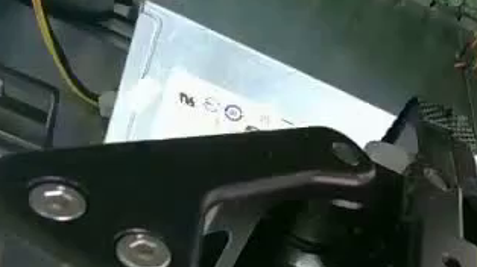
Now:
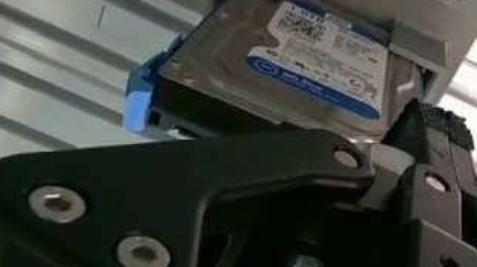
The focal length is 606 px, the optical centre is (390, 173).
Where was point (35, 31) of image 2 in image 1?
hidden
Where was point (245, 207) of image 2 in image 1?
on the gripper
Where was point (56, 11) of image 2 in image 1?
hidden
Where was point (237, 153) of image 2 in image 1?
on the gripper
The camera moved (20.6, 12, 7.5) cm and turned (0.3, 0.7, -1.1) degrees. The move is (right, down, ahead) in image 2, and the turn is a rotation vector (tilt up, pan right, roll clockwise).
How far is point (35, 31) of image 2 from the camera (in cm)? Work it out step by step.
In image 1: hidden, so can't triangulate
Depth by eye ≈ 36.5 cm
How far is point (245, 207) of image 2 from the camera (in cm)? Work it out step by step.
In image 1: it moves with the camera, so can't triangulate
Depth by eye ≈ 9.4 cm
